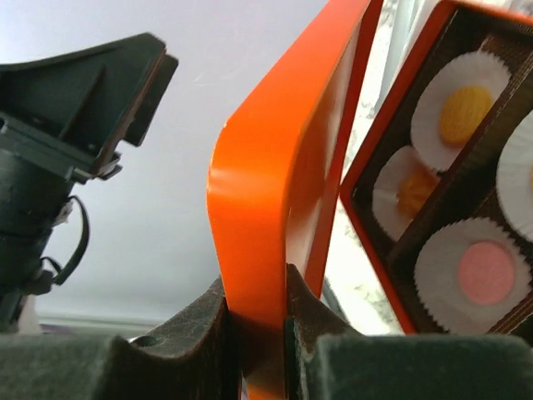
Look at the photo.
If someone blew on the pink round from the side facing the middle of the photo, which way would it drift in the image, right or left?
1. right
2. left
1.
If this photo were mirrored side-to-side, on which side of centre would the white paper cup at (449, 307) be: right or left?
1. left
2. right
1.
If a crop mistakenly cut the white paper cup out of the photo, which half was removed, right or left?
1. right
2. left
1.
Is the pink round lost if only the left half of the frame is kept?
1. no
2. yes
2.
